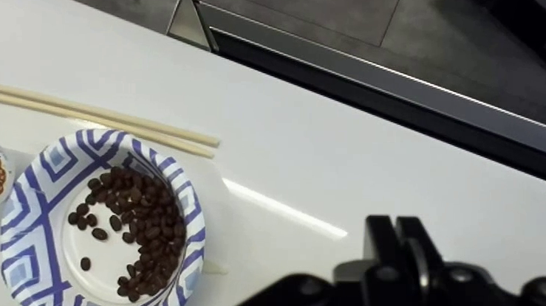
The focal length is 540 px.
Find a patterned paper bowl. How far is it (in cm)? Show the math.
Position in the image: (66, 296)
Edge pixels: (13, 189), (192, 291)
Span in the image = √((192 − 13)² + (291 − 189)²) = 206 px
Physical span ≈ 14.8 cm
Depth = focal length × physical span ÷ span in the image = 540 × 14.8 ÷ 206 = 38.8 cm
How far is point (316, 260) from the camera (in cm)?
38.0
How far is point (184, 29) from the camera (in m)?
0.447
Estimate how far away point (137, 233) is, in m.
0.400
